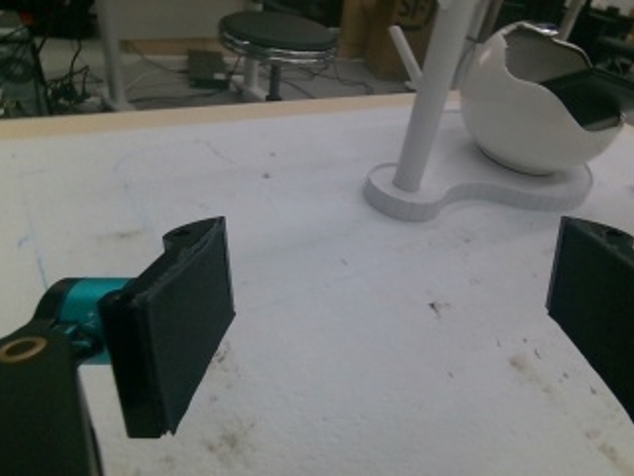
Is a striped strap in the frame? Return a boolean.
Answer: false
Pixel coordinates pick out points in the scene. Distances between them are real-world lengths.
How far is the point at (x=254, y=197) away from the point at (x=490, y=58)?
Answer: approximately 21.3 cm
Point to a bowl. Write "n/a" for anything that's not in the picture.
Answer: (x=528, y=110)
